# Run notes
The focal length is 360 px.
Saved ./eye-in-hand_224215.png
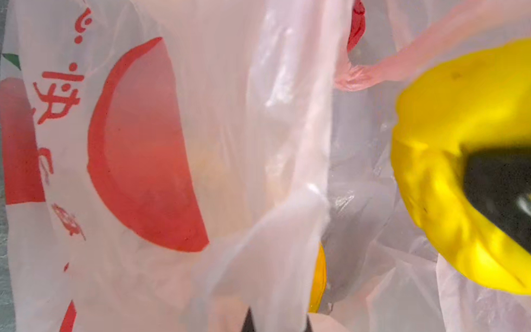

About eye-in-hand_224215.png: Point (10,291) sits 192 mm from the camera.
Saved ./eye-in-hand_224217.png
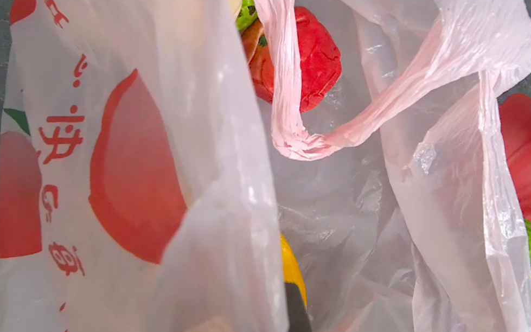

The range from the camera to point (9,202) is 195 mm.
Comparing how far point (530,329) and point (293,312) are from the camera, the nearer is point (293,312).
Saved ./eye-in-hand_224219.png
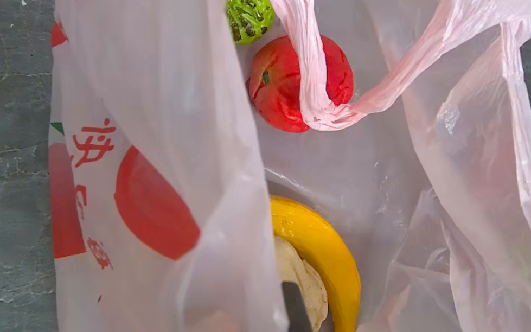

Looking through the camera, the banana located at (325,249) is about 255 mm away.
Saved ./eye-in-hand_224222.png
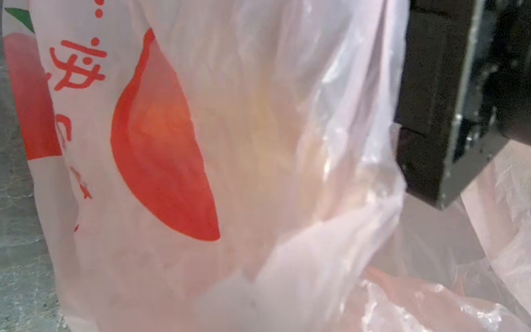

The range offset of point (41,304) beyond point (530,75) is 106 mm.
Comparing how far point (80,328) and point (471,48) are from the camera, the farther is point (80,328).
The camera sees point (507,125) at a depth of 92 mm.
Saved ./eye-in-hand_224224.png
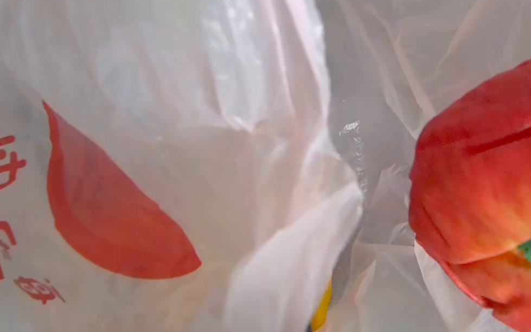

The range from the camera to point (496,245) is 91 mm.
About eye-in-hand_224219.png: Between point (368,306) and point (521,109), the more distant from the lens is point (368,306).
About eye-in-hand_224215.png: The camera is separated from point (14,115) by 181 mm.
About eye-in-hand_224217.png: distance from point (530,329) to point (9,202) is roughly 249 mm
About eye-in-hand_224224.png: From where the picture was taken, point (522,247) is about 89 mm away.
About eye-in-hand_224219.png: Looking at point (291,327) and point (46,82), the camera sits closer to point (291,327).
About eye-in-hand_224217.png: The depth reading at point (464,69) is 145 mm.
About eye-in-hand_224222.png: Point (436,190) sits 87 mm from the camera.
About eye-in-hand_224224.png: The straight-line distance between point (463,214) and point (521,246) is 14 mm.
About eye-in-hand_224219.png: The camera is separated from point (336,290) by 263 mm.
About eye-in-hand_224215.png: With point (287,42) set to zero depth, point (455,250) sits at 52 mm.
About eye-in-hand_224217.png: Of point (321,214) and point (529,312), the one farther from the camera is point (321,214).
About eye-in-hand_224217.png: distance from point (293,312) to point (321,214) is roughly 207 mm
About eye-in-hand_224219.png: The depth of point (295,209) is 246 mm.
